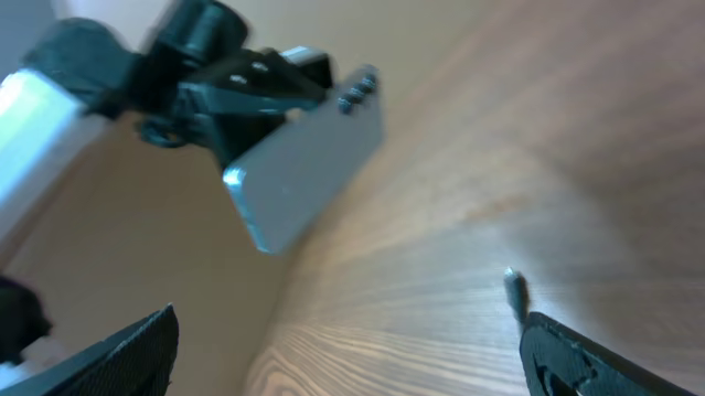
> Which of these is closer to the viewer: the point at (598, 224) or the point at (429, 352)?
the point at (598, 224)
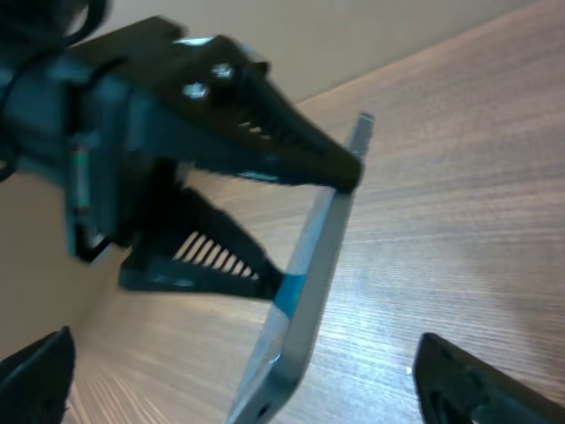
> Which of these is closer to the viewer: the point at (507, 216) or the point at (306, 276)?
the point at (306, 276)
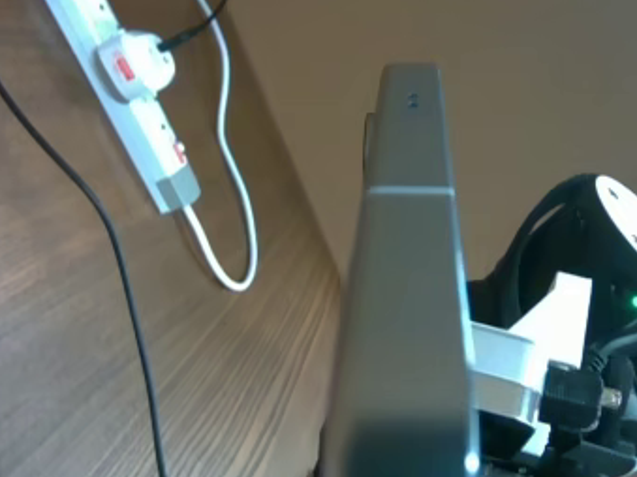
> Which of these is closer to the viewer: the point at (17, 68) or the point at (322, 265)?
the point at (17, 68)
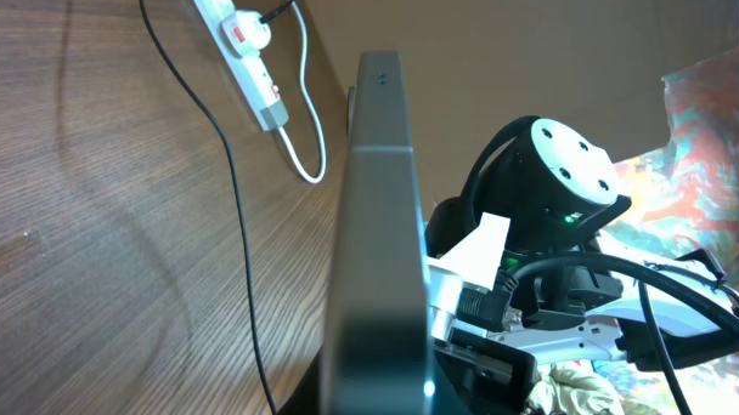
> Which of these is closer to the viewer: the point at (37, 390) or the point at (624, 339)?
the point at (37, 390)
